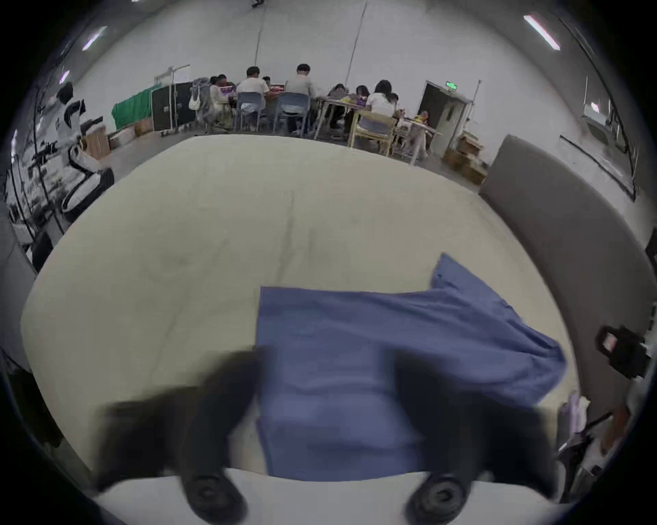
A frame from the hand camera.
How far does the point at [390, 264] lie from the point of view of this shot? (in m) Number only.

0.379

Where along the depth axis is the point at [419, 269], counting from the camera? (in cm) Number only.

38.7

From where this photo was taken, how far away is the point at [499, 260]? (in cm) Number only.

48.9

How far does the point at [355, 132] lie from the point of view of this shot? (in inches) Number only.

87.4

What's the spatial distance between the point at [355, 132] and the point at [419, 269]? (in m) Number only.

2.564

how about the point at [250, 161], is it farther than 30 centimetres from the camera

Yes.

